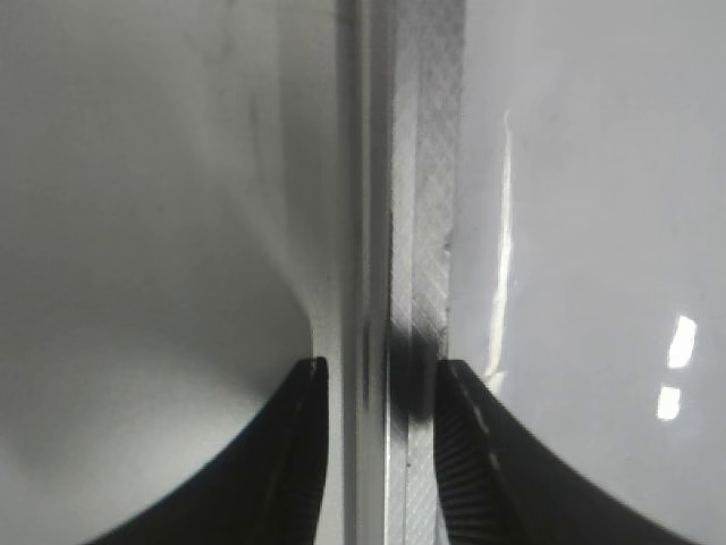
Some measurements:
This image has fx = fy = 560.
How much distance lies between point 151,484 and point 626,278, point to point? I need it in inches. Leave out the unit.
4.8

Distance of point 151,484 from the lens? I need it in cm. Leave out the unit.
11.9

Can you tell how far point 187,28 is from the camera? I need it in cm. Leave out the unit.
9.2

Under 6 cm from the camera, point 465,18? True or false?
False

